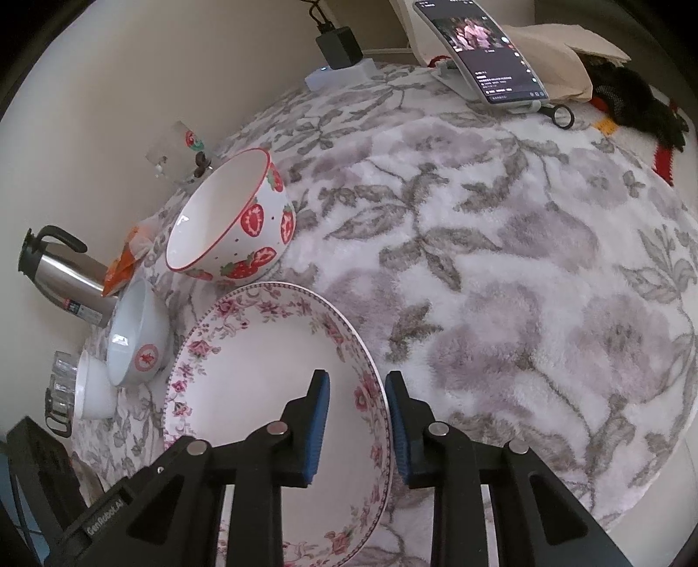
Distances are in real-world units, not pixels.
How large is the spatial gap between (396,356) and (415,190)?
0.377 feet

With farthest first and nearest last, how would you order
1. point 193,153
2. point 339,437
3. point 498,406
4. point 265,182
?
1. point 193,153
2. point 265,182
3. point 339,437
4. point 498,406

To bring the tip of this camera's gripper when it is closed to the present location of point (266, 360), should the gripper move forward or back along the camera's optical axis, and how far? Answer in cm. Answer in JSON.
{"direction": "forward", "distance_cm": 3.6}

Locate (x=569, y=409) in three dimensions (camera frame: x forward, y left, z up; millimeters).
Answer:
(90, -103, -49)

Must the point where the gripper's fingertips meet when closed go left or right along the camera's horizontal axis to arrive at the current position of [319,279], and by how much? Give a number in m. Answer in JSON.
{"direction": "left", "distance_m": 0.023}

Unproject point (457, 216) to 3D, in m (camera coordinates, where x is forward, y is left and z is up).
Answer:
(0.151, -0.064, 0.056)

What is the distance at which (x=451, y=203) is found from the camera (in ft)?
0.51

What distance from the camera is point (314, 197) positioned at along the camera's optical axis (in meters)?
0.21

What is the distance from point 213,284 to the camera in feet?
0.75

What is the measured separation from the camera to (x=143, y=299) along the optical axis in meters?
0.22

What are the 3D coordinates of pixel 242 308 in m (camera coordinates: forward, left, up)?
(0.170, 0.075, -0.001)

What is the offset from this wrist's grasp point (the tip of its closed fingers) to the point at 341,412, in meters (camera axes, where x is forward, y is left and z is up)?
(0.001, 0.008, -0.018)

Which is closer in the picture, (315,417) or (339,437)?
(315,417)

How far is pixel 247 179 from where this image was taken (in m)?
0.20

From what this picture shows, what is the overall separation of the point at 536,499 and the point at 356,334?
3.77 inches

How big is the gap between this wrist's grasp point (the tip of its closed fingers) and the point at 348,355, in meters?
0.01

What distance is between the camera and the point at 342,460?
121 millimetres

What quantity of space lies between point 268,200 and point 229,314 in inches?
3.22

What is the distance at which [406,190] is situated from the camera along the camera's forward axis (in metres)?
0.17

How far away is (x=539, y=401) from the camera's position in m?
0.10

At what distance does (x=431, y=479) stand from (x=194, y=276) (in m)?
0.18

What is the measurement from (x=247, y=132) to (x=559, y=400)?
1.756 ft

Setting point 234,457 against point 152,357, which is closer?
point 234,457

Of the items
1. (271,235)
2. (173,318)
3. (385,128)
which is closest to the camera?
(271,235)

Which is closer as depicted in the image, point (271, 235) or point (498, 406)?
point (498, 406)

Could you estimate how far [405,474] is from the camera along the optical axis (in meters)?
0.07

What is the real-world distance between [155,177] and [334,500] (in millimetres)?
636
